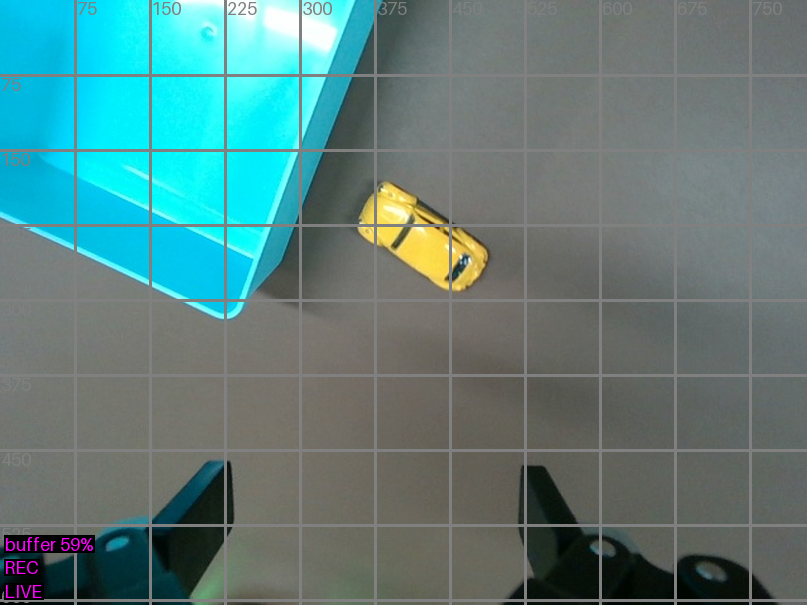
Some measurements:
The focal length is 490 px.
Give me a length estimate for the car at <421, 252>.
around 10.5 cm

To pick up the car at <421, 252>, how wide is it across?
around 4.5 cm

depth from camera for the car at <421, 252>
around 37.2 cm

